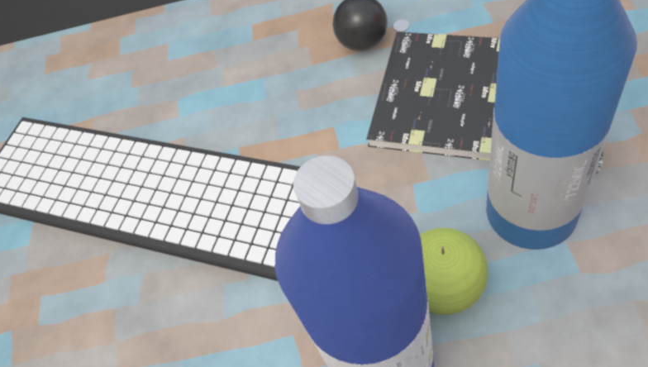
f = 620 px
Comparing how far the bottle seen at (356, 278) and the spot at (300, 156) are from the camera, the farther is the spot at (300, 156).
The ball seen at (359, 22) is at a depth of 28.2 inches.
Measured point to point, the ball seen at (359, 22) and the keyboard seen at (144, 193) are 12.3 inches apart.
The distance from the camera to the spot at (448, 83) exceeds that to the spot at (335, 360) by 11.2 inches.
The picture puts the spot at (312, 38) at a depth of 31.4 inches.
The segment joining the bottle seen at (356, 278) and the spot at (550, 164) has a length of 8.7 inches.
